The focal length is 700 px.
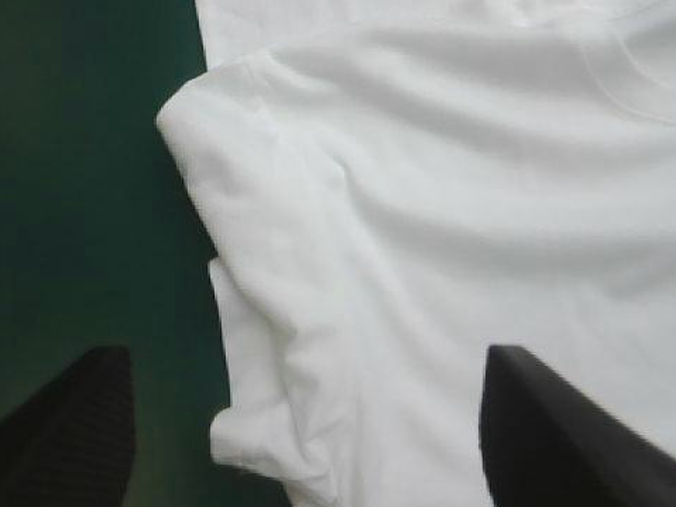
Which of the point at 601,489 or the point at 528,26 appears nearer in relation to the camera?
the point at 601,489

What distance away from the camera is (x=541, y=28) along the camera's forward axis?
367mm

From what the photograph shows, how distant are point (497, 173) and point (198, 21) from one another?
181mm

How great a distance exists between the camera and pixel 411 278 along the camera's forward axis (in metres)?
0.356

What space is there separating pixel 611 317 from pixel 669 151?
0.089 meters

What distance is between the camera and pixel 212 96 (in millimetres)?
356

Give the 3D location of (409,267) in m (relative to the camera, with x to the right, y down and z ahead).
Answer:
(0.036, 0.007, 0.356)

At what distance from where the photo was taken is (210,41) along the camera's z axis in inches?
14.75

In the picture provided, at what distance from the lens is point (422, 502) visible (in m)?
0.339

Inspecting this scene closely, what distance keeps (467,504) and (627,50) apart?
241 mm

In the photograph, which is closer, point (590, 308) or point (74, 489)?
point (74, 489)

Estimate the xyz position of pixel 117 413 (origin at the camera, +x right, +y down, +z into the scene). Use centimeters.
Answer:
(-3.5, 2.5, 11.0)

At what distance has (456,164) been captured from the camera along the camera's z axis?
0.362 meters

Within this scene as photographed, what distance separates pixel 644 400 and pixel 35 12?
0.377m

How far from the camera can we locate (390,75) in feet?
1.210

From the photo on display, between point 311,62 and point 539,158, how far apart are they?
130 millimetres

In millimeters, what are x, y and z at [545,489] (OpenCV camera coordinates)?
(27, 31, 97)

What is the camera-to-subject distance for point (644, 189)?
35.7 cm

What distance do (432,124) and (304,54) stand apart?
79mm

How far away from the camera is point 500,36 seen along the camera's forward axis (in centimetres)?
36.8

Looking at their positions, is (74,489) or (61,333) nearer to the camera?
(74,489)
